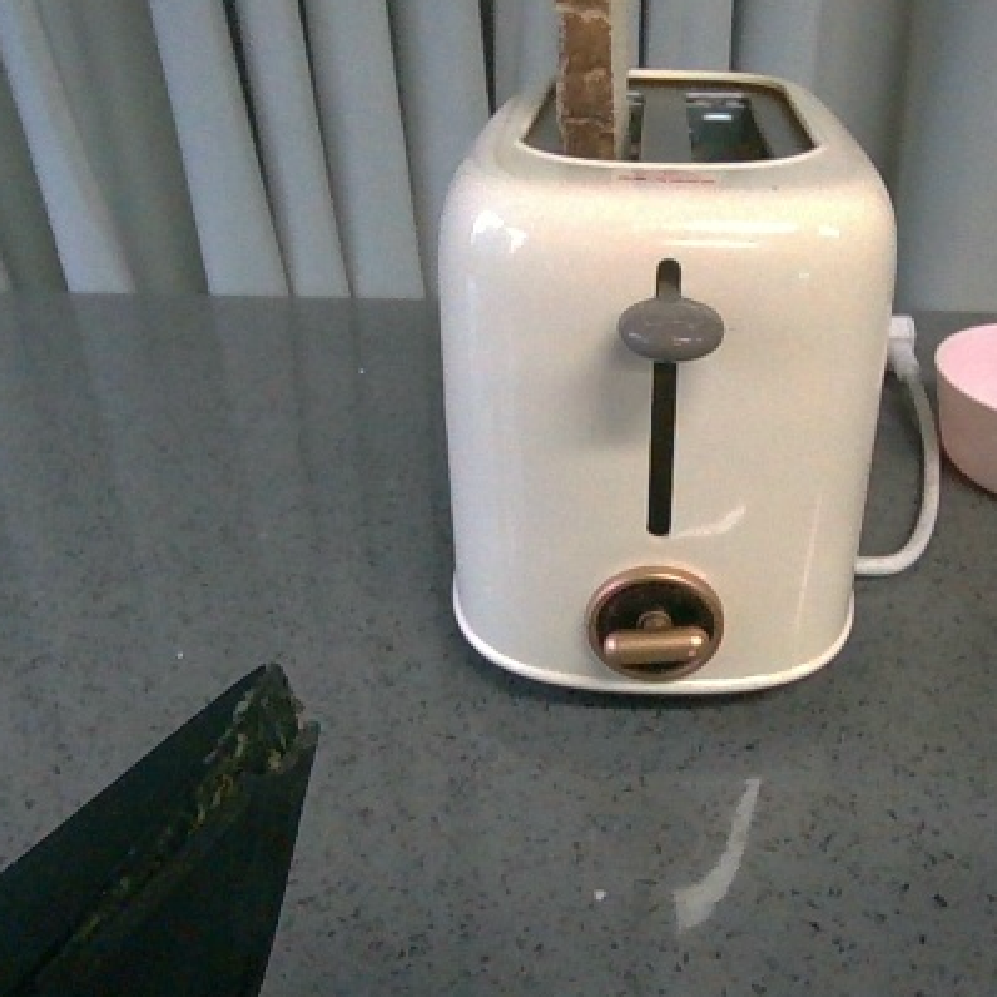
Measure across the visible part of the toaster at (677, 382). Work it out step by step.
Actual size ≈ 11.7 cm
Edge pixels: (444, 382), (880, 382)
Size in the image = 880 − 444 = 436 px
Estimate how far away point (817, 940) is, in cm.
24.4
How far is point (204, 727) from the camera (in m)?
0.085
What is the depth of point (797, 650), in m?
0.301
